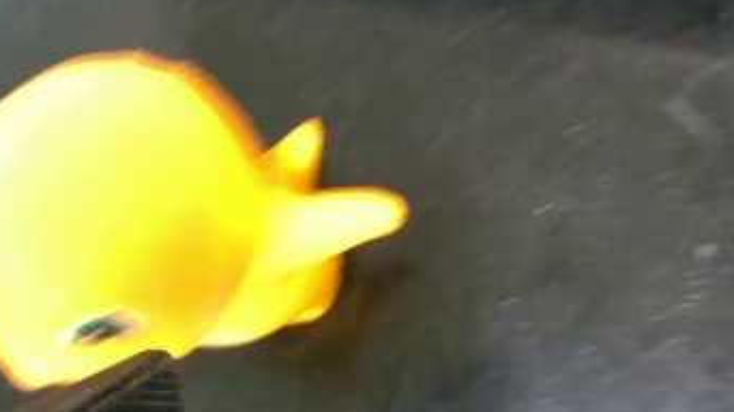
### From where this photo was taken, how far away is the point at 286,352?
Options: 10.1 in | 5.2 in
10.1 in

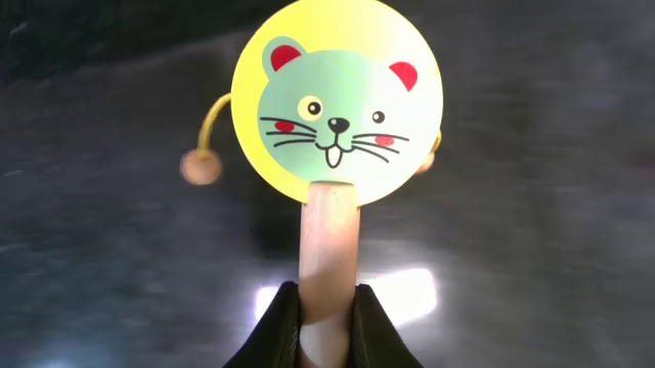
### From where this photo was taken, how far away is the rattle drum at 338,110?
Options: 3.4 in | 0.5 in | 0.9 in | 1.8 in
3.4 in

